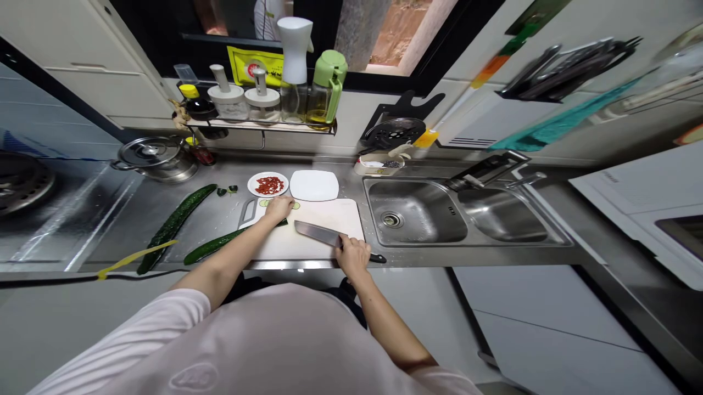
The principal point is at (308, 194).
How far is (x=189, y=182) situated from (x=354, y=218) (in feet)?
2.120

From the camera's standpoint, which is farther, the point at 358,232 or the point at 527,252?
the point at 527,252

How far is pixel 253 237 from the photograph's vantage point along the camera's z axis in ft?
1.324

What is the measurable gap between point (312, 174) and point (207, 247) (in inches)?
17.78

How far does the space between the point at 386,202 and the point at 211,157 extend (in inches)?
32.58

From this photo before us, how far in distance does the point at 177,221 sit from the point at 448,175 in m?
1.142

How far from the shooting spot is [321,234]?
1.736ft

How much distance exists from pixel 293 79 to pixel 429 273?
1718 millimetres

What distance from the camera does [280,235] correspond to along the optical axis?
0.533m

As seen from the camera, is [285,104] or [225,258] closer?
[225,258]

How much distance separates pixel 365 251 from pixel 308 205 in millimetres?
257

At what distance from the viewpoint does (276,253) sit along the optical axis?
515mm

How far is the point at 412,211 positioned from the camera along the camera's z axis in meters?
0.865

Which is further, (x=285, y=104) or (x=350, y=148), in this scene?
(x=350, y=148)

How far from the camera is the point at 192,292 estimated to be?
0.243 meters

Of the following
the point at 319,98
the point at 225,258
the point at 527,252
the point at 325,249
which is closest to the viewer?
the point at 225,258

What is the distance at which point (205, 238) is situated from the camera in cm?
53.2

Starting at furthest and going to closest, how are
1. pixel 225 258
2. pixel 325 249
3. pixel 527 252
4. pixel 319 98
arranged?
pixel 527 252 → pixel 325 249 → pixel 319 98 → pixel 225 258

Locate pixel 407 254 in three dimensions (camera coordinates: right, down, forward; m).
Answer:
(0.312, 0.253, 0.549)

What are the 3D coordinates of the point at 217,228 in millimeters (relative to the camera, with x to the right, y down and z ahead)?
(-290, 145, 553)

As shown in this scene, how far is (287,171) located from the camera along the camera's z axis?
734 mm

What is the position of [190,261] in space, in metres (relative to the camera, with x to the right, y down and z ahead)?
(-0.315, 0.238, 0.465)

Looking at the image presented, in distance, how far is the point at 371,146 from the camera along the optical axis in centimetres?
59.9
